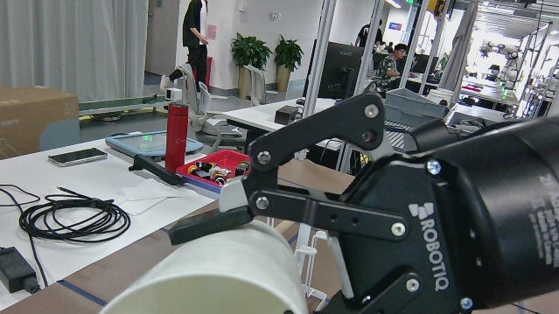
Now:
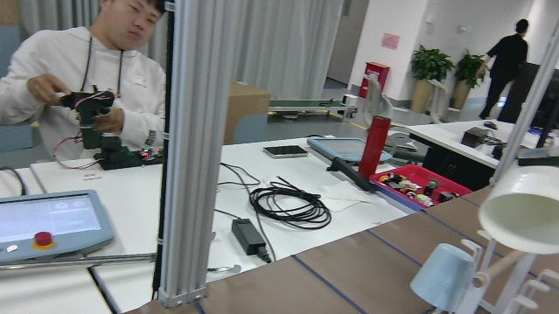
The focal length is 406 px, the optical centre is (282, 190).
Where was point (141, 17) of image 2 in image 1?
out of view
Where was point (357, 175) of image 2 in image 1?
[162, 170]
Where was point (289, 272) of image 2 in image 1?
[53, 302]
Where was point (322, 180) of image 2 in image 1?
[122, 182]
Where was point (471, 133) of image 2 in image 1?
[282, 111]
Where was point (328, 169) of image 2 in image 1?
[130, 168]
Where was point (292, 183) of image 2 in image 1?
[81, 192]
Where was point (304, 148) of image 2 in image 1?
[103, 149]
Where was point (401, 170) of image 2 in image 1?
[212, 157]
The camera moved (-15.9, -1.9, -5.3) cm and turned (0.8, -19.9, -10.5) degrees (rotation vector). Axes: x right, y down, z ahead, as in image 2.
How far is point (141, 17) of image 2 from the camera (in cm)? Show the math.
Match in image 1: out of view, so can't triangulate
Depth ~ 131.2 cm
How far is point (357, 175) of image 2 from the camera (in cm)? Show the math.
Match in image 1: (162, 170)
Lens distortion: small
Without the rotation = (162, 170) rotated by (-0.8, 19.9, 10.5) degrees = (311, 168)
Parallax in x = 311 - 357 = -46 px
Pixels from centre = 311 - 282 = 29 px
Depth = (focal length * move right - pixels from centre * move ahead) / parallax = (406 * (-15.9) - 29 * (-5.3)) / (-46) = (-6455.4 - (-153.7)) / (-46) = -6301.7 / (-46) = 137.0 cm
